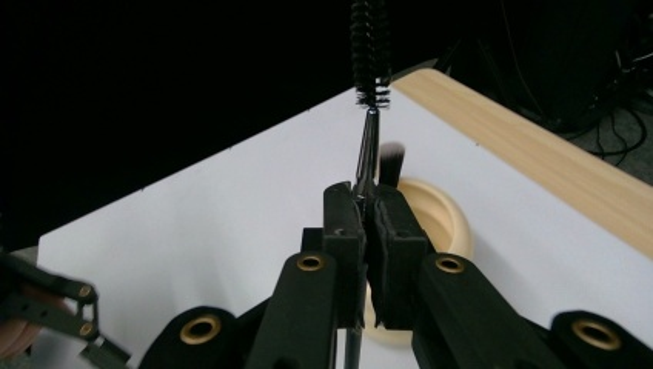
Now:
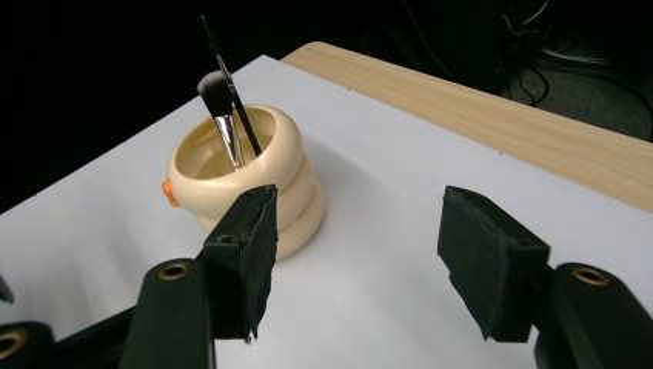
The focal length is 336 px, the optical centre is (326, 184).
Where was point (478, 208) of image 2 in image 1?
on the gripper
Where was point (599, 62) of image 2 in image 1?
out of view
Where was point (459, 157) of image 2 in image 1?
[620, 268]
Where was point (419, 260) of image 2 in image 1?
out of view
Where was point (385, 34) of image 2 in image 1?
[474, 48]
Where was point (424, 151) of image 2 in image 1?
[573, 248]
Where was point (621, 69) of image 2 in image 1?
out of view
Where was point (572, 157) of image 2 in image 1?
out of view
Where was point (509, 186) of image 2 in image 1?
out of view
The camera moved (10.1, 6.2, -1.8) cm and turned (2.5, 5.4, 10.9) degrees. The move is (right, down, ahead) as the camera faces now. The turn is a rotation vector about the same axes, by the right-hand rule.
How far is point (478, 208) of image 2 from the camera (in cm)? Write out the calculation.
Same point in image 1: it moves with the camera, so can't triangulate
Estimated depth ~ 8.3 cm
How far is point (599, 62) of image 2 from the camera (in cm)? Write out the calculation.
Same point in image 1: out of view, so can't triangulate
Estimated depth ~ 135.3 cm
